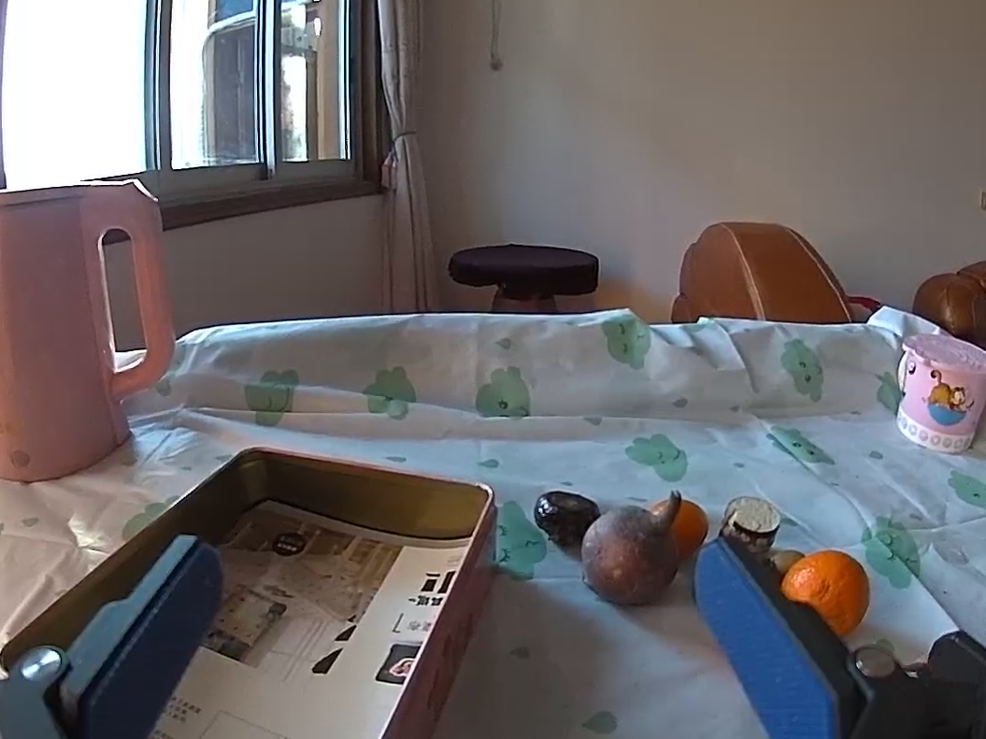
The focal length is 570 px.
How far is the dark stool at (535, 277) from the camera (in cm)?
219.1
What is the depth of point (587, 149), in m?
2.346
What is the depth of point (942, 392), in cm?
35.6
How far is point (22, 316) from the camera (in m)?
0.319
